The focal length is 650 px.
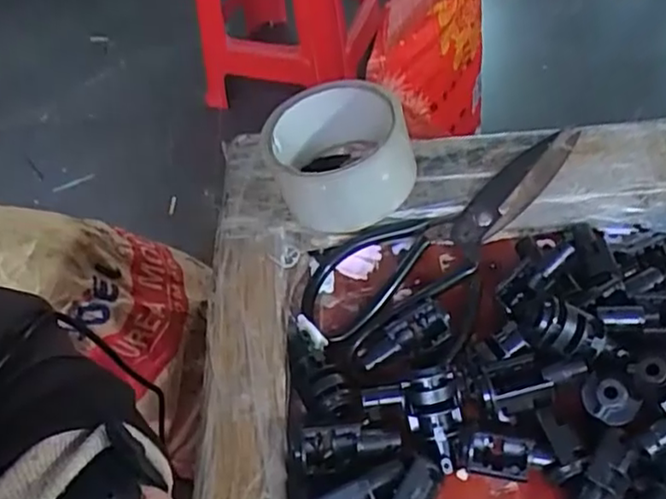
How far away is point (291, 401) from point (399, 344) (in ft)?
0.217

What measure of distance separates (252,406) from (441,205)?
0.540ft

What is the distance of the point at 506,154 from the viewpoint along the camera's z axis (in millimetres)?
420

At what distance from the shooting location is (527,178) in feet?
1.296

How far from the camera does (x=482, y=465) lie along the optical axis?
0.320m

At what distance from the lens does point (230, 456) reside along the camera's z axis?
323 millimetres

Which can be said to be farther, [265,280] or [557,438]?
[265,280]

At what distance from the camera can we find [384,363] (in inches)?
14.10

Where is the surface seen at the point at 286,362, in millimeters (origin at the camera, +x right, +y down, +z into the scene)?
(-26, 63, 362)

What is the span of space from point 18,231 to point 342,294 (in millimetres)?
326

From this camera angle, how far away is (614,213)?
1.324 ft

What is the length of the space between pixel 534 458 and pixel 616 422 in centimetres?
4.3

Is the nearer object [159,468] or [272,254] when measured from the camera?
[159,468]

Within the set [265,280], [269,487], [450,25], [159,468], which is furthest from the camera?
[450,25]

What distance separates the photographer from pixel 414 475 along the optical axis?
298mm

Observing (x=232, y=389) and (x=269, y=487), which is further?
(x=232, y=389)

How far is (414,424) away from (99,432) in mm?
156

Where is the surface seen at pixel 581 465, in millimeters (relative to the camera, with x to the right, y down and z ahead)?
(115, 100, 299)

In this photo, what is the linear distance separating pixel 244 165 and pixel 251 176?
0.013m

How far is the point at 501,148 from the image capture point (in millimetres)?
426

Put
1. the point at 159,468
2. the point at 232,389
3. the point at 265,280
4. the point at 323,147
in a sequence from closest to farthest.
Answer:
1. the point at 159,468
2. the point at 232,389
3. the point at 265,280
4. the point at 323,147

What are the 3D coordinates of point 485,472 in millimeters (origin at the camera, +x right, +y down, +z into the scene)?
(75, 111, 320)

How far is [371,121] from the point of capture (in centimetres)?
43.1
